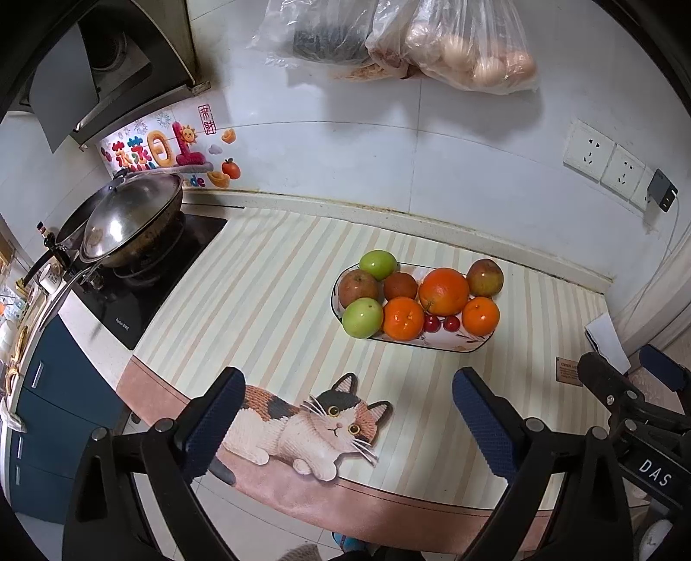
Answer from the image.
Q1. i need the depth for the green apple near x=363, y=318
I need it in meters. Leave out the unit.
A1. 0.351

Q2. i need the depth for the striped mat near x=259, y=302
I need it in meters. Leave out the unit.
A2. 0.468

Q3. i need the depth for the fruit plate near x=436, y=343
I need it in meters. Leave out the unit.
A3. 0.390

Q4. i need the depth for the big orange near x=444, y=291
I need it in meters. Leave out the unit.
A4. 0.378

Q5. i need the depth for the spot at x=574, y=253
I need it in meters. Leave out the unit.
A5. 0.418

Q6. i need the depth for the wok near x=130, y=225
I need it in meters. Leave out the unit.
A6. 0.396

